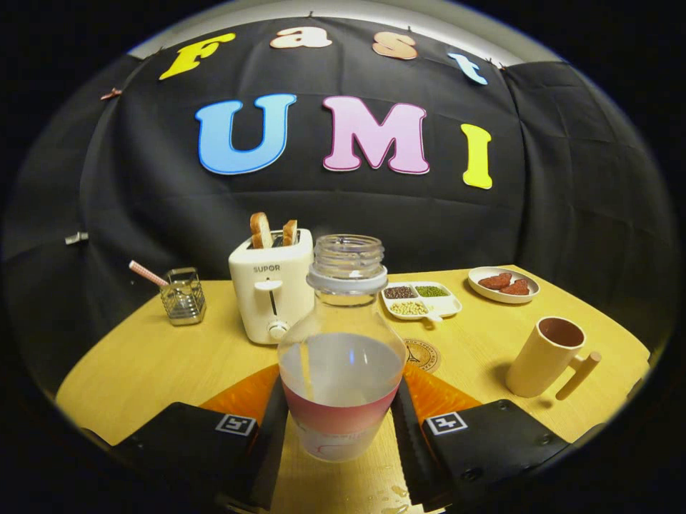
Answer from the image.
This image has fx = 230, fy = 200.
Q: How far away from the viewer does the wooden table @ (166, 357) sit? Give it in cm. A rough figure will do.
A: Roughly 26 cm
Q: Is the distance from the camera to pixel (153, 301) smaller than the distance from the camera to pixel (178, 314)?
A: No
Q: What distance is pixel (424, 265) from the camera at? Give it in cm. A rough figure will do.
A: Roughly 78 cm
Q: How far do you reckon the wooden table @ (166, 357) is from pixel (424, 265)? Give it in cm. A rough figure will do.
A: Roughly 78 cm
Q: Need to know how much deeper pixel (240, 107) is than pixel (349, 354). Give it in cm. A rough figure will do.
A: Roughly 42 cm
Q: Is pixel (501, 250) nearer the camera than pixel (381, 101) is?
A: No
